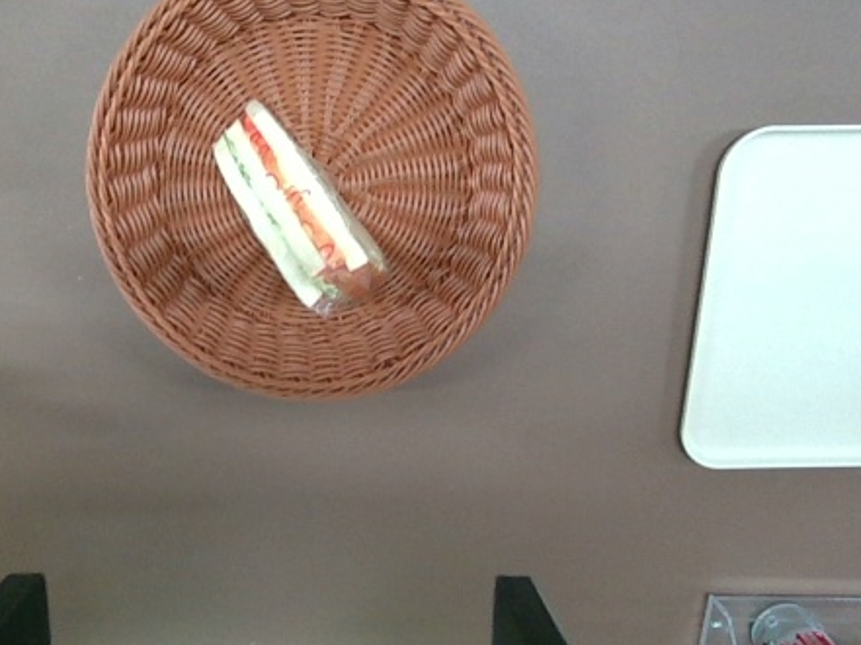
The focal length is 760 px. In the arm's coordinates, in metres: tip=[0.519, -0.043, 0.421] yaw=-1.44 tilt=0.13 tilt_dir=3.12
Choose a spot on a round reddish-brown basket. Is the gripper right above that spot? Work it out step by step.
Round reddish-brown basket: pixel (387, 79)
Where the gripper would land: (319, 286)
Offset right in the image ≈ 0.045 m
Offset up in the image ≈ 0.119 m
Image right, in the arm's axes = (cos(yaw), sin(yaw)) = (cos(-1.44), sin(-1.44)) = (0.130, -0.991)
Image up, in the arm's axes = (-sin(yaw), cos(yaw)) = (0.991, 0.130)
Move = offset right × image right + offset up × image up = 0.045 × (0.130, -0.991) + 0.119 × (0.991, 0.130) = (0.124, -0.029) m
New position = tip + move = (0.519, -0.043) + (0.124, -0.029) = (0.643, -0.072) m
Distance to move = √(0.124² + (-0.029)²) = 0.127 m
Lined up (within 0.02 m)? 0.127 ≥ 0.02, so no
